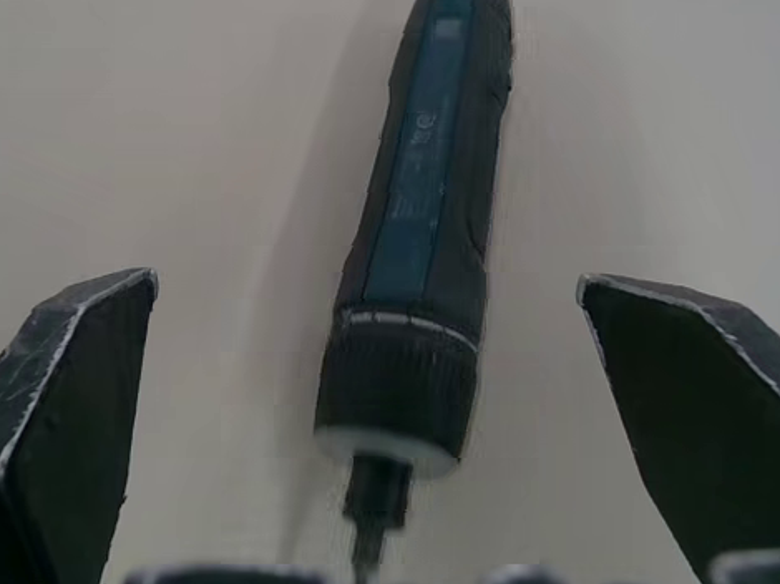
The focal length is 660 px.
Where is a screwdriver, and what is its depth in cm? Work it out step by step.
Pixel: (427, 219)
Edge pixels: (350, 251), (486, 275)
Size in pixels = sqrt((486 - 350)^2 + (275 - 251)^2) = 138 px
Actual size: about 3.5 cm
Depth = focal length * actual size / size in pixels = 660 * 3.5 / 138 = 16.7 cm
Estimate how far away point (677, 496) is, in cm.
7.8
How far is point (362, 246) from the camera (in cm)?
16.9
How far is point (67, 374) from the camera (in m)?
0.067
